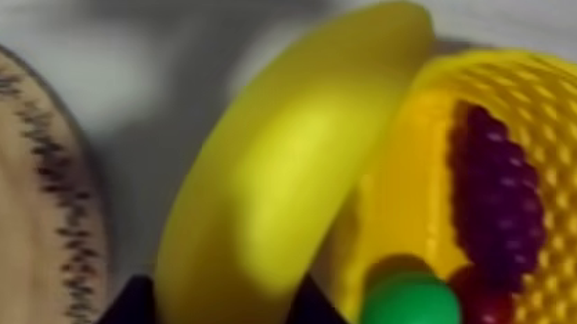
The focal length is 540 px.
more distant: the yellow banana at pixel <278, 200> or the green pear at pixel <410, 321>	The green pear
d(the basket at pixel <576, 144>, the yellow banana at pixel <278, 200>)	277 millimetres
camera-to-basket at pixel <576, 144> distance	303 millimetres
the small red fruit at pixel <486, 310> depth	321 millimetres
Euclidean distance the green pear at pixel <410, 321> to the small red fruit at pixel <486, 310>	65 millimetres
